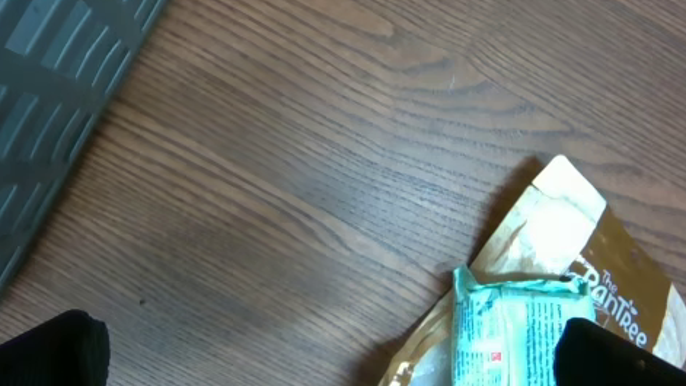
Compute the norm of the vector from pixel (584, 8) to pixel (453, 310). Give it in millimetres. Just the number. 212
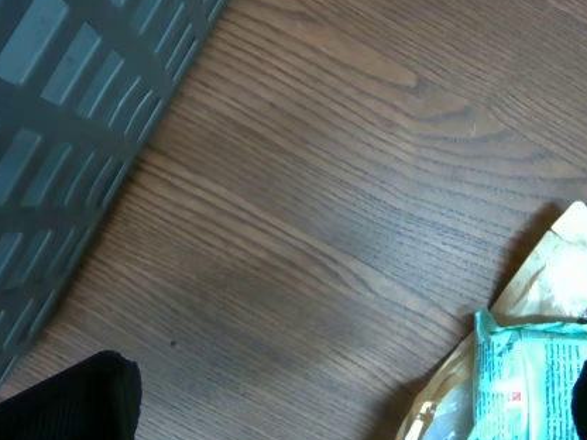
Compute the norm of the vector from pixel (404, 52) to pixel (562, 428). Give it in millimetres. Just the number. 238
